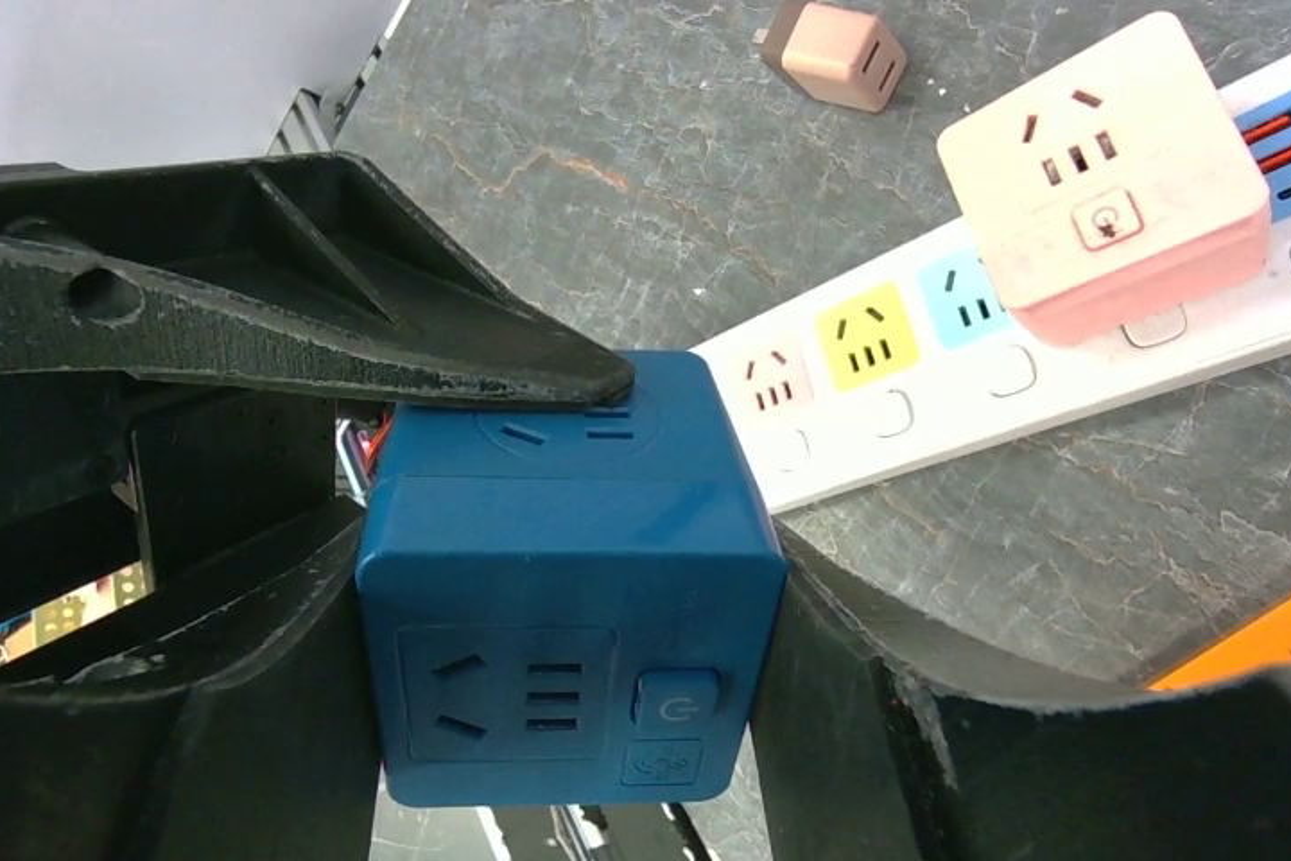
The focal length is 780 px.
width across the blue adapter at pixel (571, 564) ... 58 millimeters.
